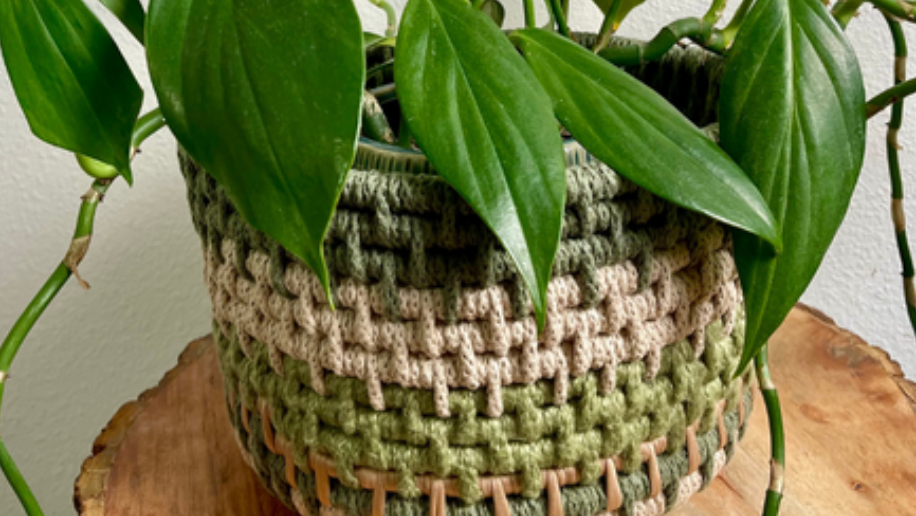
far object the crocheted basket near (477, 356) vs the plant stem near (910, 263): The plant stem
